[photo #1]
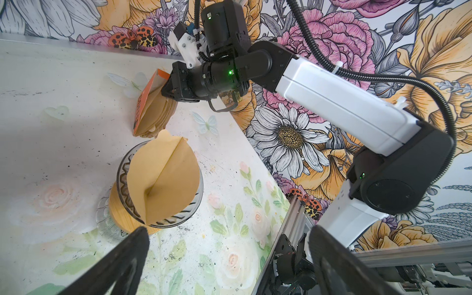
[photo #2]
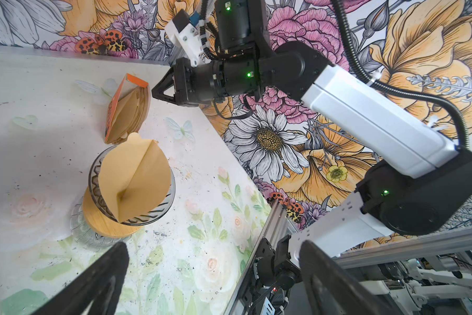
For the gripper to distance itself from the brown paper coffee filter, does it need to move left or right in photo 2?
right
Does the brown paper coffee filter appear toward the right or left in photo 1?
left
